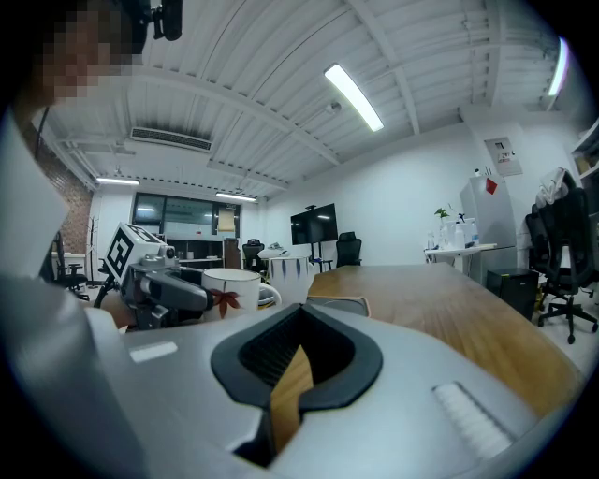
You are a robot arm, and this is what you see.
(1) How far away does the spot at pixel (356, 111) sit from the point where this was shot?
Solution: 173 centimetres
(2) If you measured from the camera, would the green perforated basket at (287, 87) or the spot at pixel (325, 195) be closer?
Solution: not in the image
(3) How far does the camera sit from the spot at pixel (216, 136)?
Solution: 203 centimetres
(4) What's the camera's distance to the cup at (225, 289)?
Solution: 14 centimetres
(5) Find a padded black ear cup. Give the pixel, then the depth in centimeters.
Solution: padded black ear cup not visible
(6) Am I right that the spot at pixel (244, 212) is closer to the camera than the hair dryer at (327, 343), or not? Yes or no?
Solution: no hair dryer visible
